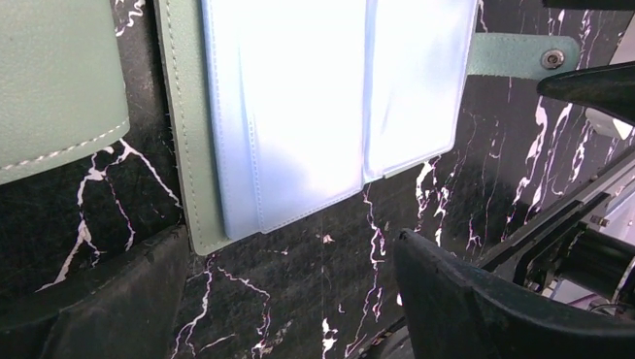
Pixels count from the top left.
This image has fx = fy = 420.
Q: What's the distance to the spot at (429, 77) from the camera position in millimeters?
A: About 196 millimetres from the camera.
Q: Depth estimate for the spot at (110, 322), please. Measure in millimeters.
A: I'd say 87 millimetres.
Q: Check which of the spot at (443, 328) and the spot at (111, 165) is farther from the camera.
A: The spot at (111, 165).
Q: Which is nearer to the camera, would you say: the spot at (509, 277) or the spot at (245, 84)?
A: The spot at (245, 84).
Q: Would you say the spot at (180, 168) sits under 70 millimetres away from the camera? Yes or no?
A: no
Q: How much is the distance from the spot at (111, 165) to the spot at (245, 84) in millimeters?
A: Approximately 48 millimetres.
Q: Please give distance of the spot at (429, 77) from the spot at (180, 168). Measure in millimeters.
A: Roughly 122 millimetres in a straight line.
